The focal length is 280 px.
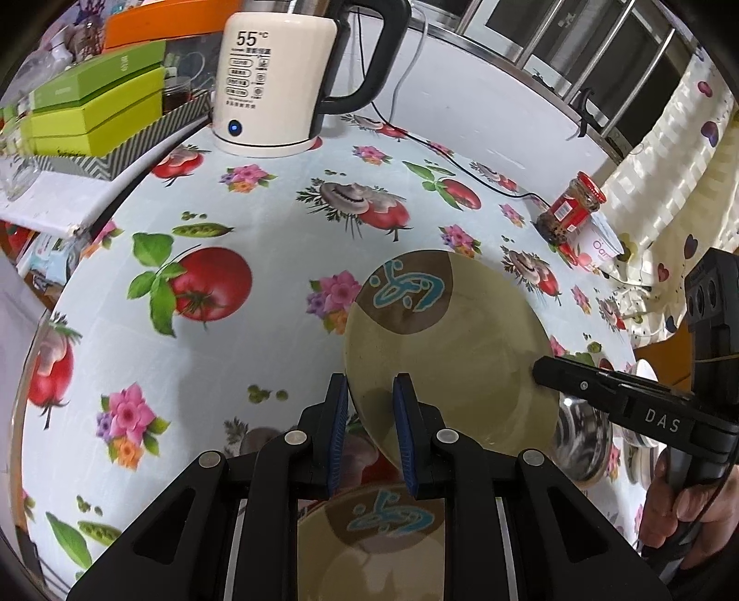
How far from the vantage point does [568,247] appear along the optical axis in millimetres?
438

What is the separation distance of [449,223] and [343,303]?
0.182 metres

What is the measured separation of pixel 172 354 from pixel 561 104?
2.540 feet

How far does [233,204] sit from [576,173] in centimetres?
74.6

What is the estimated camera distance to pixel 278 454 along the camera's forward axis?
6.9 cm

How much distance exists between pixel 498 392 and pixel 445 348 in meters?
0.044

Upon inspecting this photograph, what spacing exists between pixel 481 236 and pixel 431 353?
23.7cm

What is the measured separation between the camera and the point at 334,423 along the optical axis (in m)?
0.085

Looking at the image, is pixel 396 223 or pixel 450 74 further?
pixel 450 74

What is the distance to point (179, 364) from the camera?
153mm

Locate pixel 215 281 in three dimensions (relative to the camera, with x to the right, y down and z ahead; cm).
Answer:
(-11.3, -2.2, 18.9)

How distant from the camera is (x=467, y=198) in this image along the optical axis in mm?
372

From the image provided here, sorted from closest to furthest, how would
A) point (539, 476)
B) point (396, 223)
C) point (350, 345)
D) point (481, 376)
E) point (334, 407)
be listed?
point (539, 476) → point (334, 407) → point (350, 345) → point (481, 376) → point (396, 223)

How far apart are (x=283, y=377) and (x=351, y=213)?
172 mm

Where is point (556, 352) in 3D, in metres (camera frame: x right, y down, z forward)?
(0.215, 0.047, 0.271)

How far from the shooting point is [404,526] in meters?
0.132

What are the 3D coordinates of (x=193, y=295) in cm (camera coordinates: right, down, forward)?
(-12.6, -1.2, 17.9)

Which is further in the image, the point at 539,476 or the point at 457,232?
the point at 457,232

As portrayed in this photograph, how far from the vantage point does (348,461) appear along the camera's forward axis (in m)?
0.159

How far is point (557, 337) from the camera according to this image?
0.283 meters

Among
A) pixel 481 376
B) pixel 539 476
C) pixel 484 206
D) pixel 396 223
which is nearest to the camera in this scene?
pixel 539 476

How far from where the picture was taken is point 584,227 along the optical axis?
389 mm

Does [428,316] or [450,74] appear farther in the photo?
[450,74]
